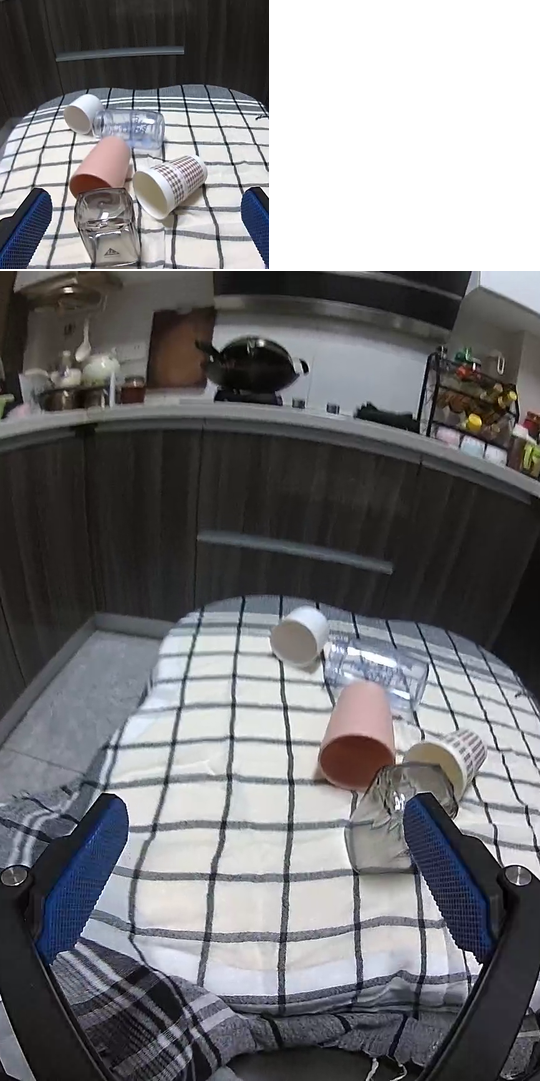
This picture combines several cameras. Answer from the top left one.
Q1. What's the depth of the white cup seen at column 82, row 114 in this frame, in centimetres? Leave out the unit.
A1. 49.7

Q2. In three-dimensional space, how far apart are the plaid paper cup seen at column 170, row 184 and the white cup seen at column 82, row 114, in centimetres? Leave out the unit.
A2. 25.0

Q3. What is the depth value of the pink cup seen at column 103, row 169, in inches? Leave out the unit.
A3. 13.7

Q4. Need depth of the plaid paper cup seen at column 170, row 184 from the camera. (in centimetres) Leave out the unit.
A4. 32.2

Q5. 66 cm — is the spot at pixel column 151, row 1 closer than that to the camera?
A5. No

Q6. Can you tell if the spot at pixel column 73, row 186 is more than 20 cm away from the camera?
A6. Yes

